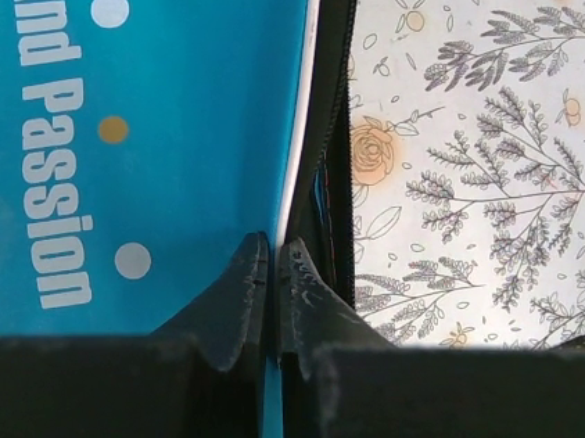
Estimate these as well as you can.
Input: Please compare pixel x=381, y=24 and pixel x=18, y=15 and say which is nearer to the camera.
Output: Should be pixel x=18, y=15.
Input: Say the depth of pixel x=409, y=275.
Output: About 24.3 centimetres.
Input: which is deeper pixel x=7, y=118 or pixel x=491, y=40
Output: That's pixel x=491, y=40.
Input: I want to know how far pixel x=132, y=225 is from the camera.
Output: 16.8 centimetres from the camera.
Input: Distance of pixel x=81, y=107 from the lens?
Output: Its depth is about 16.8 centimetres.
